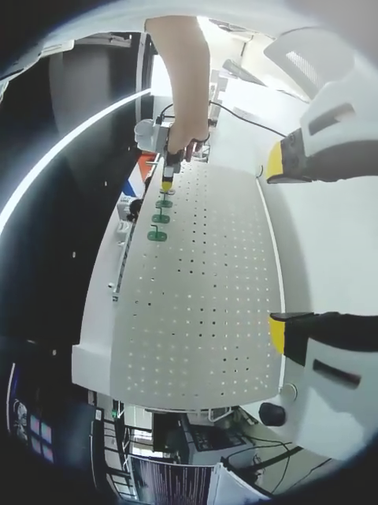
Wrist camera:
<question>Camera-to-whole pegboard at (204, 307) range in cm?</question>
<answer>31.8</answer>
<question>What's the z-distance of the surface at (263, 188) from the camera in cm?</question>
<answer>51.7</answer>
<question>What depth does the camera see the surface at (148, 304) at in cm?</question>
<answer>30.3</answer>
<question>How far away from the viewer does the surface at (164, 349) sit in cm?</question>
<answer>26.7</answer>
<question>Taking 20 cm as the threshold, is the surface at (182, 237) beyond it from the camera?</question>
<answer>yes</answer>
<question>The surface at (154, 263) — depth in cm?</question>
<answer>34.5</answer>
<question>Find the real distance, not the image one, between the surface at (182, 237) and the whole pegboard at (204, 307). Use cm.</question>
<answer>16.4</answer>
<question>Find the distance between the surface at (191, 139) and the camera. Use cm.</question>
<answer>29.8</answer>
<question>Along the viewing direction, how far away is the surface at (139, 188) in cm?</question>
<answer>394.0</answer>
